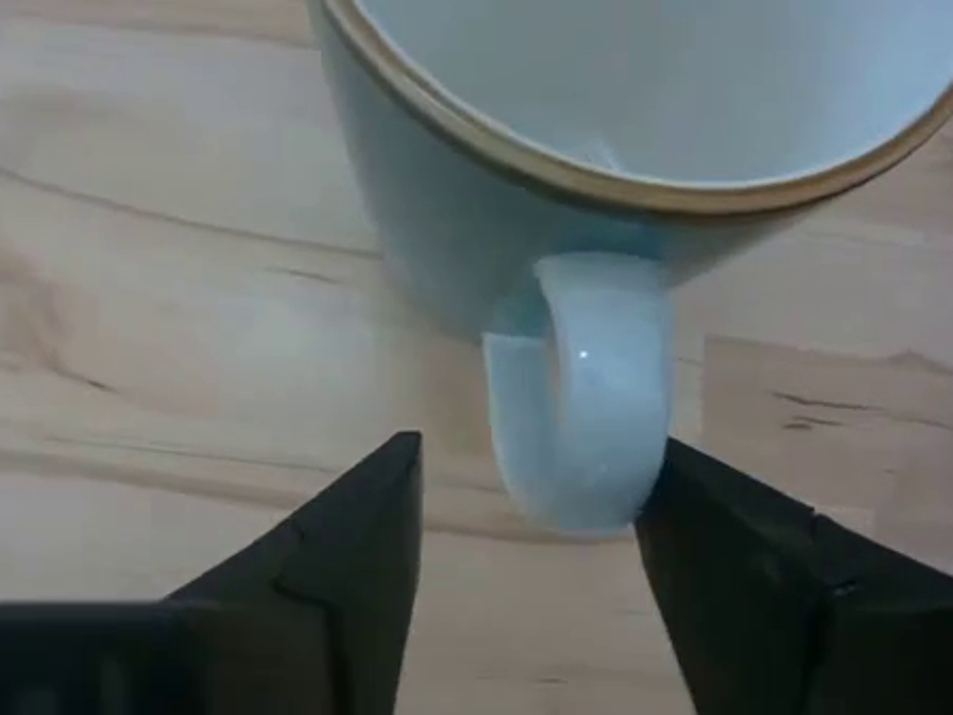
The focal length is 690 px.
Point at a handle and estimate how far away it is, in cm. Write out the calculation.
Location: (577, 456)
Edges: (577, 254), (577, 530)
Apparent span = 530 - 254 = 276 px
Real span ≈ 3.6 cm
Distance = focal length × real span / apparent span = 690 × 3.6 / 276 = 9.0 cm
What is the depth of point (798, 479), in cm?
19.1
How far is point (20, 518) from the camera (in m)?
0.174
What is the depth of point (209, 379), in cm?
18.6
